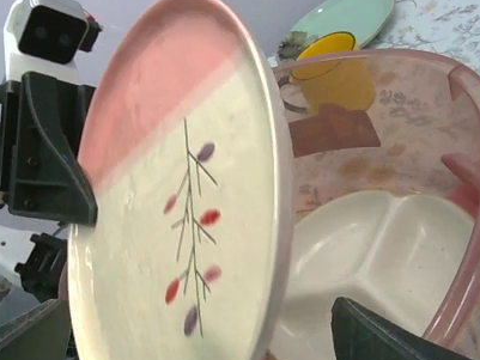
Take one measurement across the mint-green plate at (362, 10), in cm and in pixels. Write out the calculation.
Actual size ≈ 18.5 cm
Edge pixels: (285, 37), (394, 8)
Size in pixels = √((394 - 285)² + (37 - 8)²) = 113 px
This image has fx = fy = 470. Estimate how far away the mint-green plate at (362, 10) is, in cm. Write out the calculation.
Distance from the camera = focal length × actual size / size in pixels = 470 × 18.5 / 113 = 76.9 cm
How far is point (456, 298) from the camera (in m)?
0.252
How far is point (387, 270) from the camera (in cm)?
41.0
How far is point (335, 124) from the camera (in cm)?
51.5
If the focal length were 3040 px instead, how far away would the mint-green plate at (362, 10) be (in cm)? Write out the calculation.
Distance from the camera = focal length × actual size / size in pixels = 3040 × 18.5 / 113 = 497.7 cm
